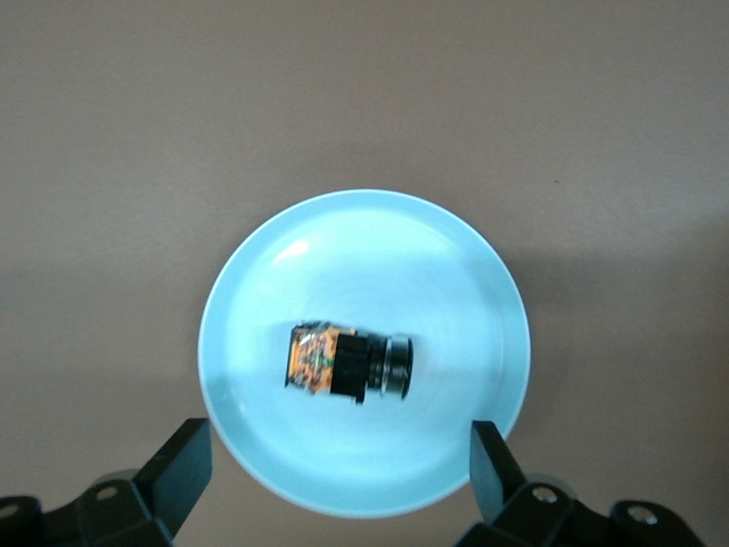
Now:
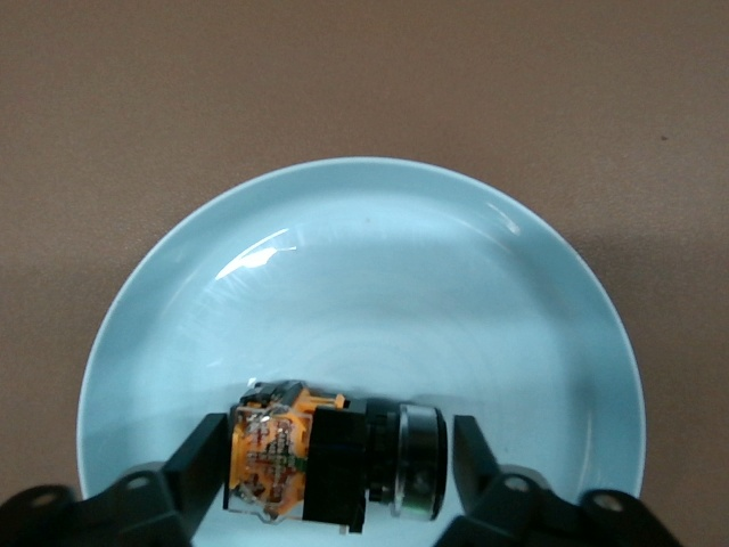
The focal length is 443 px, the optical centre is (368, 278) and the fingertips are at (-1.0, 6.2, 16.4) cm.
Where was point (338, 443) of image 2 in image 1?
[351, 352]
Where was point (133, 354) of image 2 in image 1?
[229, 302]
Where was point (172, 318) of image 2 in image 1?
[251, 281]
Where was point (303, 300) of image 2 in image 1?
[330, 272]
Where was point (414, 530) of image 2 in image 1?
[391, 404]
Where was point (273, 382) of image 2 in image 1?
[312, 321]
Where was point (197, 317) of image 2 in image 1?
[266, 280]
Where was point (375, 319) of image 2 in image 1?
[374, 285]
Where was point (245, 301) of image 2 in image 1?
[295, 271]
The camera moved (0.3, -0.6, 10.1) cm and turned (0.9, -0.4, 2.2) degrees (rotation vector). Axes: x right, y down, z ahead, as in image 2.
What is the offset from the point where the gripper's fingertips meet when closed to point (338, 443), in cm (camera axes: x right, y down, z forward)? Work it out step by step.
Same point in image 1: (351, 352)
Lens distortion: small
With the camera's turn undone = (351, 352) rotated by (-0.9, 0.4, -2.2) degrees = (357, 360)
Disparity in y = 360 - 443 = -83 px
Pixels from centre = 360 - 278 = 82 px
Depth = (focal length * move down - pixels from centre * move ahead) / disparity = (443 * (-0.6) - 82 * 10.1) / (-83) = (-265.8 - 828.2) / (-83) = -1094 / (-83) = 13.2 cm
Right of the camera = (x - centre x) * depth / focal length = (338 - 368) * 13.2 / 443 = -0.9 cm
Down from the camera = (y - centre y) * depth / focal length = (443 - 278) * 13.2 / 443 = 4.9 cm
From the fingertips = (right, down, depth) - fingertips = (-0.9, 4.9, 13.2) - (-1.0, 6.2, 16.4) = (0.1, -1.3, -3.2) cm
Would closing now pinch that exact spot? maybe
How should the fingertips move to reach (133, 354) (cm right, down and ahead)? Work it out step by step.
Same point in image 1: (229, 302)
Lens distortion: small
With the camera's turn undone = (229, 302) rotated by (-0.9, 0.4, -2.2) degrees = (233, 314)
Disparity in x = 233 - 133 = 100 px
Pixels from centre = 233 - 368 = -135 px
Depth = (focal length * move right - pixels from centre * move ahead) / disparity = (443 * 0.3 - (-135) * 10.1) / 100 = (132.9 - (-1363.5)) / 100 = 1496.4 / 100 = 15.0 cm
Right of the camera = (x - centre x) * depth / focal length = (133 - 368) * 15.0 / 443 = -8.0 cm
Down from the camera = (y - centre y) * depth / focal length = (354 - 278) * 15.0 / 443 = 2.6 cm
From the fingertips = (right, down, depth) - fingertips = (-8.0, 2.6, 15.0) - (-1.0, 6.2, 16.4) = (-7.0, -3.6, -1.4) cm
Would closing now pinch that exact spot? no
